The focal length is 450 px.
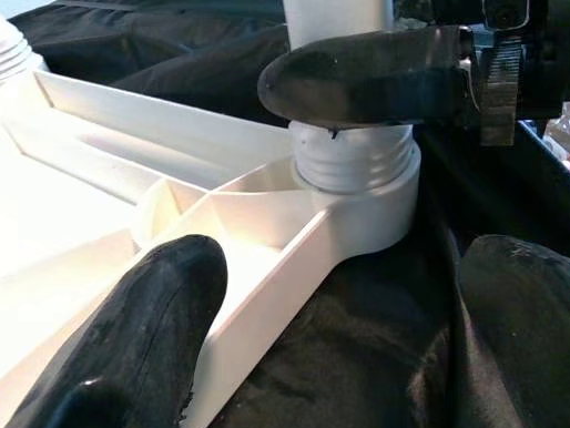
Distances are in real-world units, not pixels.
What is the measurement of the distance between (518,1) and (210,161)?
0.464 ft

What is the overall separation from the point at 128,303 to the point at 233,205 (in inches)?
3.94

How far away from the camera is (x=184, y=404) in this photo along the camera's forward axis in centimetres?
8.6

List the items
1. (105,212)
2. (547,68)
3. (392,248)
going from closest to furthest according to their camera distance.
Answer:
(547,68) → (392,248) → (105,212)

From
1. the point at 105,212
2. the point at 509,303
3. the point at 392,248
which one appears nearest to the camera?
the point at 509,303

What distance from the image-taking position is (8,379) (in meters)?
0.105

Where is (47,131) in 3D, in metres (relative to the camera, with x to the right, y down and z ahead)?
(-0.134, -0.046, 0.252)

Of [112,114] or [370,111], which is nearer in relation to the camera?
[370,111]

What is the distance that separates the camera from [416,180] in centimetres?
14.8

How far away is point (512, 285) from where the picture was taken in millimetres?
79

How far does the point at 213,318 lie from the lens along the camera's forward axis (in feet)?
0.323

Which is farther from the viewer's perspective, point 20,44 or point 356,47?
point 20,44

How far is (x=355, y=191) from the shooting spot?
5.52 inches

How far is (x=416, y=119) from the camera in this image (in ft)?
0.351

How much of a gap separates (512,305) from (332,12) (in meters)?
0.086

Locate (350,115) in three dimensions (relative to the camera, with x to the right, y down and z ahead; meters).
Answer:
(0.016, -0.024, 0.109)

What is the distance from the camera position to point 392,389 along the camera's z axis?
0.393 ft

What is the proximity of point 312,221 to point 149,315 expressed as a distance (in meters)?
0.083

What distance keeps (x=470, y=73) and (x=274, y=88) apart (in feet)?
0.163

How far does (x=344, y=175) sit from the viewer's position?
0.453ft

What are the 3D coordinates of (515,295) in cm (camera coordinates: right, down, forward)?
(4.2, 1.5, 7.8)

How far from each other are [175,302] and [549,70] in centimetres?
10.8
